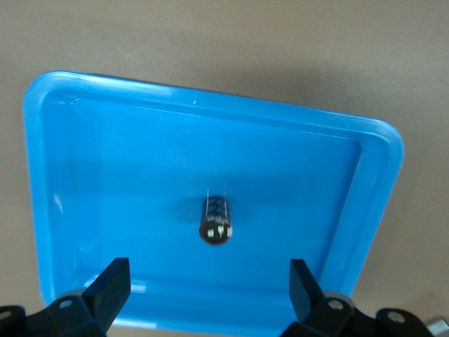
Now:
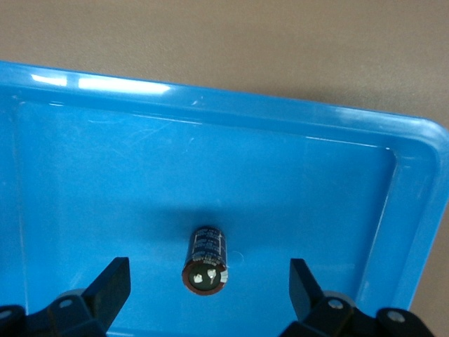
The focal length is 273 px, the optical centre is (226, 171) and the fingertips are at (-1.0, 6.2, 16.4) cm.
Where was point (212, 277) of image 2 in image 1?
[221, 232]
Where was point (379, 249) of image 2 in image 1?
[345, 221]
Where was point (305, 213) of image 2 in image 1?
[291, 188]
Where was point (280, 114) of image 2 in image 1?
[272, 114]
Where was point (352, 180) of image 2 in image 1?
[327, 164]
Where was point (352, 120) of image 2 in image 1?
[327, 120]
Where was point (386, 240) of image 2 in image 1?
[351, 210]
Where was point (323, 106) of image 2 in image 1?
[304, 109]
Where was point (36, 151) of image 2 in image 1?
[87, 136]
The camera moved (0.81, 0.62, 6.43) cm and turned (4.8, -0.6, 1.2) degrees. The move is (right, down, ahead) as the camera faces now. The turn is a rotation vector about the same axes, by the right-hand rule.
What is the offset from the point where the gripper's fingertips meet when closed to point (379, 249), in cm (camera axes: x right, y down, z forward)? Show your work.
In image 1: (345, 221)
Lens distortion: small
Corrected for the turn = (345, 221) rotated by (-4.8, 0.6, -1.2) degrees = (352, 243)
Parallax in x = 352 − 379 = -27 px
Pixels from centre = 352 − 226 = 126 px
Depth = (focal length × move right − pixels from centre × move ahead) / parallax = (273 × 0.81 − 126 × 6.43) / (-27) = (221.13 − 810.18) / (-27) = -589.05 / (-27) = 21.8 cm
Right of the camera = (x − centre x) × depth / focal length = (379 − 226) × 21.8 / 273 = 12.2 cm
Down from the camera = (y − centre y) × depth / focal length = (249 − 171) × 21.8 / 273 = 6.2 cm
From the fingertips = (right, down, depth) − fingertips = (12.2, 6.2, 21.8) − (-1.0, 6.2, 16.4) = (13.2, 0.0, 5.4) cm
Would closing now pinch that exact spot? no
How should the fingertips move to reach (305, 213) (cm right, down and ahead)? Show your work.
In image 1: (291, 188)
Lens distortion: small
Corrected for the turn = (291, 188) rotated by (-4.8, 0.6, -1.2) degrees = (295, 210)
Parallax in x = 295 − 305 = -10 px
Pixels from centre = 295 − 226 = 69 px
Depth = (focal length × move right − pixels from centre × move ahead) / parallax = (273 × 0.81 − 69 × 6.43) / (-10) = (221.13 − 443.67) / (-10) = -222.54 / (-10) = 22.3 cm
Right of the camera = (x − centre x) × depth / focal length = (305 − 226) × 22.3 / 273 = 6.5 cm
Down from the camera = (y − centre y) × depth / focal length = (213 − 171) × 22.3 / 273 = 3.4 cm
From the fingertips = (right, down, depth) − fingertips = (6.5, 3.4, 22.3) − (-1.0, 6.2, 16.4) = (7.5, -2.8, 5.9) cm
Would closing now pinch that exact spot? no
